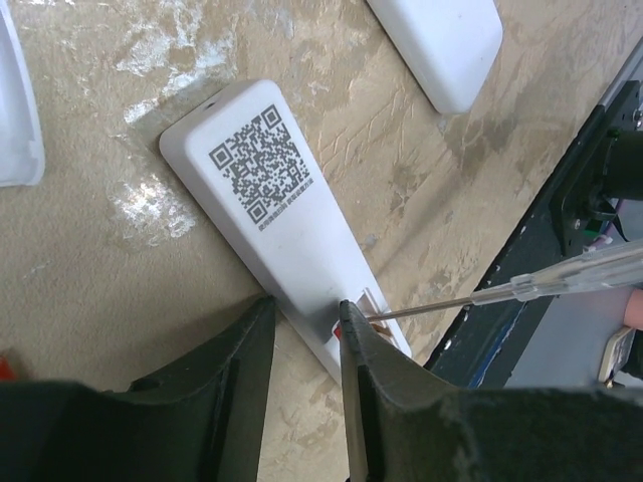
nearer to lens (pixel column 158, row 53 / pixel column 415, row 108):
Pixel column 158, row 53.
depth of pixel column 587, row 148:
35 cm.
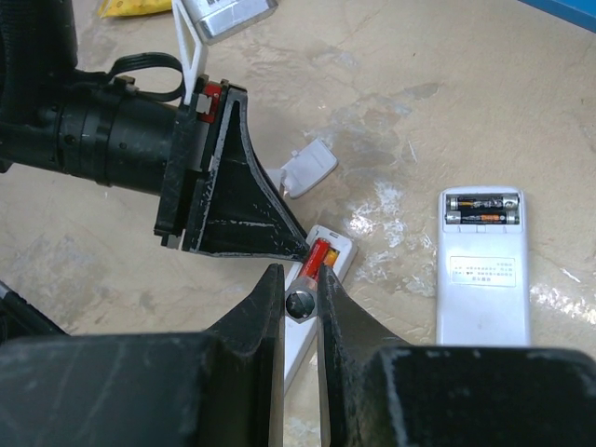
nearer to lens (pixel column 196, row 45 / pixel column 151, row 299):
Pixel column 196, row 45.
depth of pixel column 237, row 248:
24 cm.
